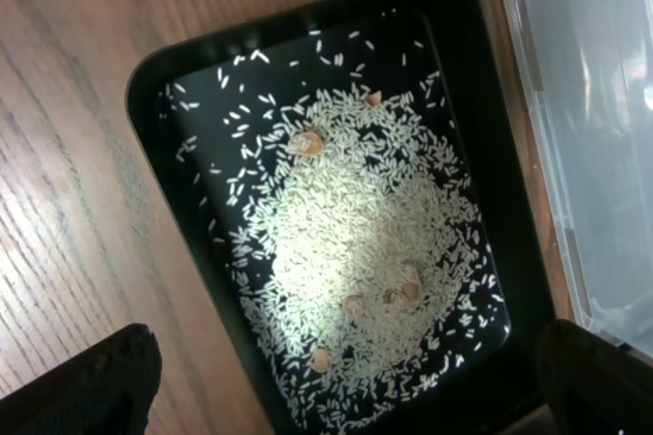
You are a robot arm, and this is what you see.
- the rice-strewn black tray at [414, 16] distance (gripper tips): 23.2 centimetres.
